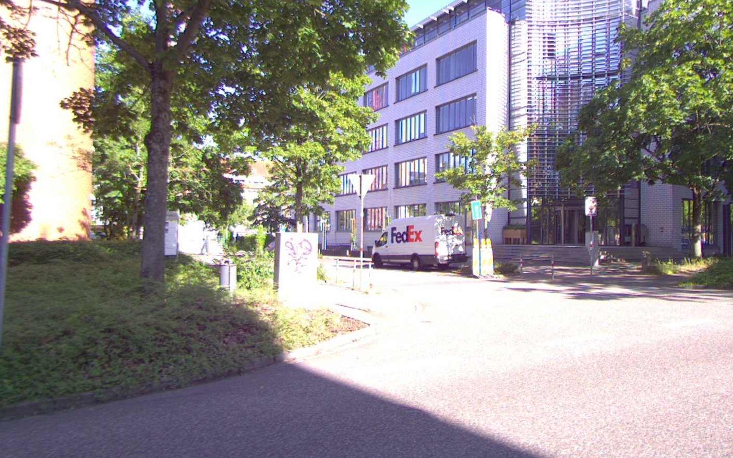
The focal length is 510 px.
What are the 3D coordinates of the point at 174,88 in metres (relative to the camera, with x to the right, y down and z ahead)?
(-4.60, -3.23, 12.30)

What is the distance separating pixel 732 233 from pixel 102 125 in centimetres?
3267

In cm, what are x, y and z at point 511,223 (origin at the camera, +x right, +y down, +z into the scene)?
(945, -39, 3351)

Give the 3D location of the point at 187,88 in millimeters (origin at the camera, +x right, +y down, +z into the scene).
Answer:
(-3807, -2872, 10926)

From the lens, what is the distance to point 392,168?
4364cm

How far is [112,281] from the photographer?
6942 mm

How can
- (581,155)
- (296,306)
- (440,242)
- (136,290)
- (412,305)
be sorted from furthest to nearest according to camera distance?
(440,242), (581,155), (412,305), (296,306), (136,290)

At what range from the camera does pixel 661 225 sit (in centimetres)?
3134

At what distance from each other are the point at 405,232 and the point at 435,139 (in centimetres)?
1355

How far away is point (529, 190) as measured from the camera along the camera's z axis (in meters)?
40.4

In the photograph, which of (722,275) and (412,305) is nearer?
(412,305)

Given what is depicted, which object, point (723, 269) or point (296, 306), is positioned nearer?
point (296, 306)

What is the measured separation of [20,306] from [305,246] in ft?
16.2

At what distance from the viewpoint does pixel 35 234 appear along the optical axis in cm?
1585

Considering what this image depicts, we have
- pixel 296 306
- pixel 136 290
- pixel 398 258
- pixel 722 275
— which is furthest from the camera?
pixel 398 258

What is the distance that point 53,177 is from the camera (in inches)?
780

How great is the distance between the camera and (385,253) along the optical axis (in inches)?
1128

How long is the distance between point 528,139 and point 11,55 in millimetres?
32100

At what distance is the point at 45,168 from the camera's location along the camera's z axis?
64.2ft

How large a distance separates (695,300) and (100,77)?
42.9 feet

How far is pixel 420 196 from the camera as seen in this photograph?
40013mm

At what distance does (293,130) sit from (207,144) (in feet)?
28.7

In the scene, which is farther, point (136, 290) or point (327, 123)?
point (327, 123)
